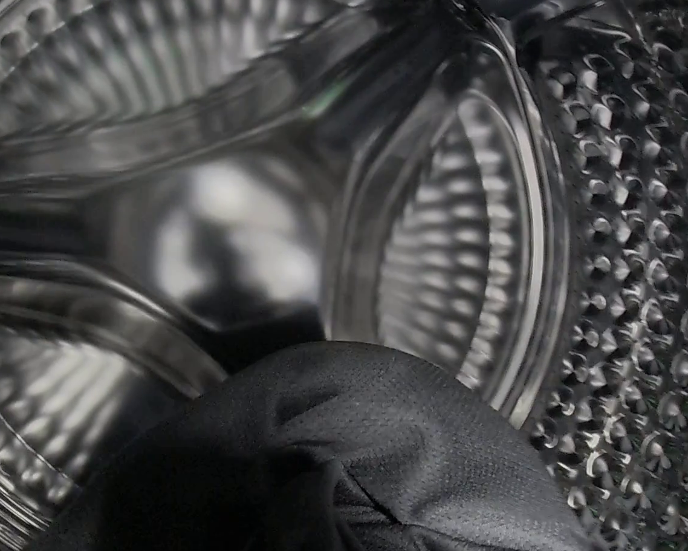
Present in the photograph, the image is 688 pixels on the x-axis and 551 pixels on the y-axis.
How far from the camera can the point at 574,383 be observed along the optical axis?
8.70 inches

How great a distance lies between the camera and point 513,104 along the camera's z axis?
22.9 centimetres

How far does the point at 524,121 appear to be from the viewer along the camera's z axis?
23.4 cm

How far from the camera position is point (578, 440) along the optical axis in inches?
7.83

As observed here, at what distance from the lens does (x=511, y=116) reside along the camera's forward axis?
23.0 cm

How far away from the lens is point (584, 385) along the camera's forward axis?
0.702 feet
